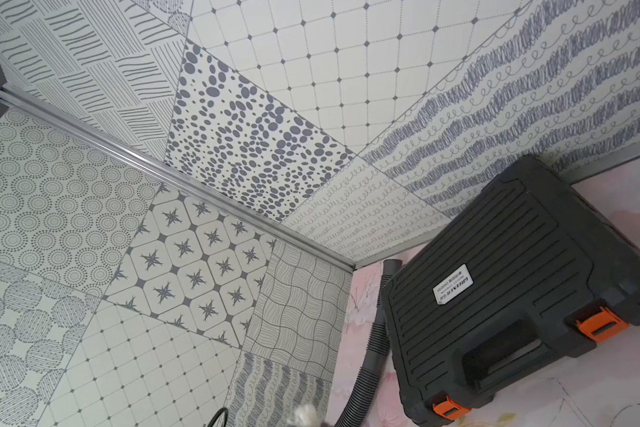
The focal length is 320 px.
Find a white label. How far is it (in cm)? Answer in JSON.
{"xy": [459, 281], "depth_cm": 53.5}
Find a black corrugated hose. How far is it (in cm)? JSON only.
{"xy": [350, 421], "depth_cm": 70.7}
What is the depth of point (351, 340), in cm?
87.7
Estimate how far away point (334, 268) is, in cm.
105.5
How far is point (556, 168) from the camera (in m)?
0.54
